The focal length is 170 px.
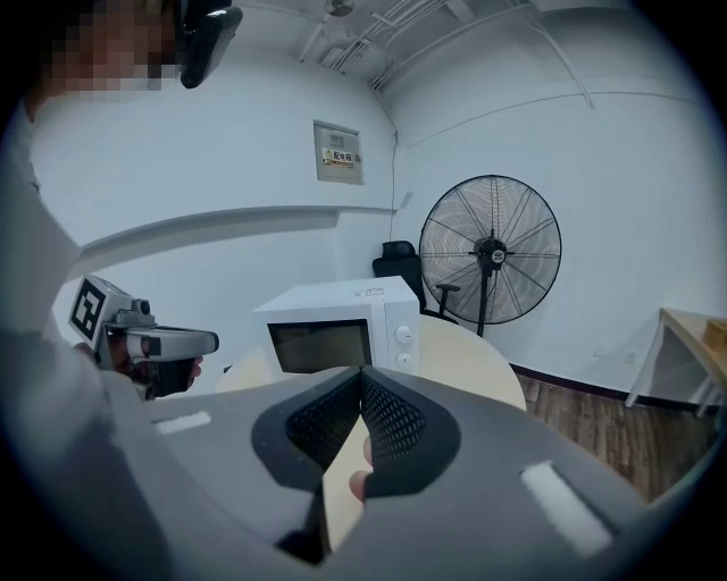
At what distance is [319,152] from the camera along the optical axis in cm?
115.7

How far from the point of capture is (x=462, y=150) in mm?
1087

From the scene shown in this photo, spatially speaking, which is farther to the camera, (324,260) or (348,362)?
(324,260)

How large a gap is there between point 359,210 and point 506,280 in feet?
4.128

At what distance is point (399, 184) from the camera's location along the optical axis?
5.278 ft

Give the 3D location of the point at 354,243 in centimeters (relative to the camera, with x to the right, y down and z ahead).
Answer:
(-7.3, -37.4, 150.7)

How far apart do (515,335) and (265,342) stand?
1646 millimetres

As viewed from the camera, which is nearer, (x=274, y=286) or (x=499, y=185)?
(x=499, y=185)

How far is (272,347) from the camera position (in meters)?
0.436

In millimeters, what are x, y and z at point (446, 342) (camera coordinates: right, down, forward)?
(325, 222, 609)

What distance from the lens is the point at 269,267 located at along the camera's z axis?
1.167m

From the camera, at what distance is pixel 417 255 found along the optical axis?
1.686 m

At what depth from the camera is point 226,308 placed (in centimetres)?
100.8

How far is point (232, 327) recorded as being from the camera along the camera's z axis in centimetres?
103.8

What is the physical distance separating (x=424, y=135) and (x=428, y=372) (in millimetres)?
1949

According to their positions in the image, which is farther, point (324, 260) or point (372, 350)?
point (324, 260)

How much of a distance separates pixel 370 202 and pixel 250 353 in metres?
1.478

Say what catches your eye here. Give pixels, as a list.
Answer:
- wire-caged fan [491,251]
